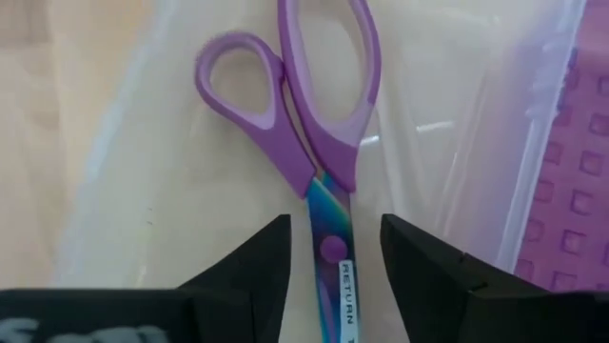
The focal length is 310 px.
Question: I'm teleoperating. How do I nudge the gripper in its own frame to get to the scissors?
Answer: left 0.3 centimetres, up 1.0 centimetres, forward 1.4 centimetres

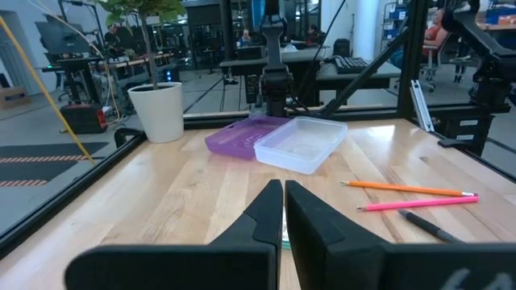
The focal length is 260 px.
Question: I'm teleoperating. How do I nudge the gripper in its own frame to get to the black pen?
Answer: right 19.2 centimetres, down 14.7 centimetres, forward 18.4 centimetres

